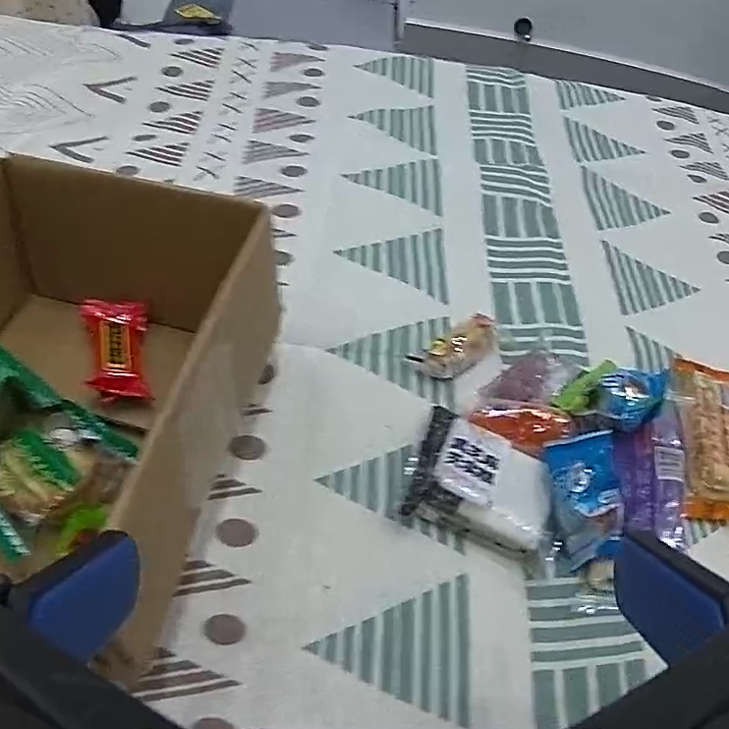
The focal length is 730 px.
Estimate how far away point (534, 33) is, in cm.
154.8
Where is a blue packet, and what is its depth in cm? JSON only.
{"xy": [587, 497], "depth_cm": 31.8}
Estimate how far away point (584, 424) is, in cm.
36.9
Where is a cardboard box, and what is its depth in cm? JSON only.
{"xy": [41, 236], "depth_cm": 35.7}
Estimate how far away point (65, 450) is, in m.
0.302
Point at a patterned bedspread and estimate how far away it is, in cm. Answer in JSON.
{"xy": [620, 227], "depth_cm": 51.0}
